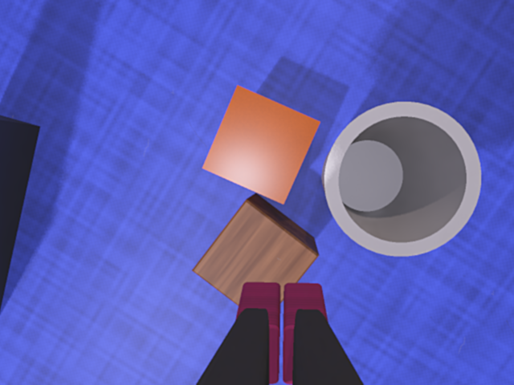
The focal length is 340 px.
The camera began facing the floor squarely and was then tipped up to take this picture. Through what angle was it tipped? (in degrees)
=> 8 degrees
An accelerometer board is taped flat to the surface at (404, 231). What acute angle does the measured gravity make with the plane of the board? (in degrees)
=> 4 degrees
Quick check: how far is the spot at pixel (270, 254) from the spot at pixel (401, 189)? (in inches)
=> 3 inches
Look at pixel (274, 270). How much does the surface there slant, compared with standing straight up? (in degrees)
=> 90 degrees
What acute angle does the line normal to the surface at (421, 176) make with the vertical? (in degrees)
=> 86 degrees
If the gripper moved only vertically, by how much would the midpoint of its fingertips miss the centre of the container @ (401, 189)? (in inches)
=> 2 inches
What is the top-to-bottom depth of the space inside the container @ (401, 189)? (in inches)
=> 2 inches
